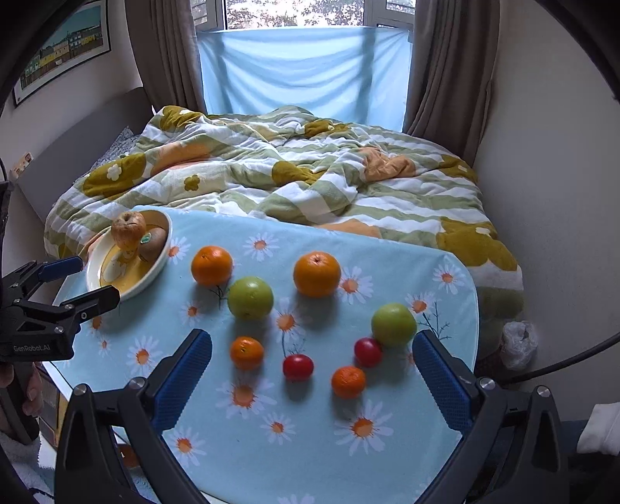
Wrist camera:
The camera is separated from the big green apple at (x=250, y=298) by 10 in.
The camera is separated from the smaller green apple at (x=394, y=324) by 9 in.
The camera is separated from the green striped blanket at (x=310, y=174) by 30 in.
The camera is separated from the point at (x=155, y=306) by 11 in.
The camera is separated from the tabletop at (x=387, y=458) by 7 in.
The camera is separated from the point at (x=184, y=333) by 11 in.
